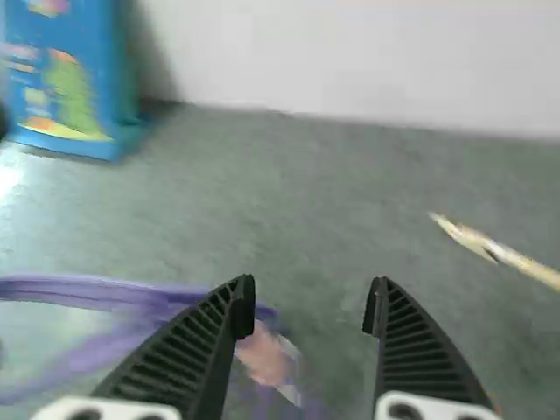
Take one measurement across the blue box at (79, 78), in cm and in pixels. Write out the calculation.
Physical span ≈ 16.8 cm
Endpoints: (7, 86), (131, 73)
Span in pixels = √((131 - 7)² + (86 - 73)²) = 125 px
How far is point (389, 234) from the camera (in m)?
0.341
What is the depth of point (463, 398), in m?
0.077
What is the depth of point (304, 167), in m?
0.410
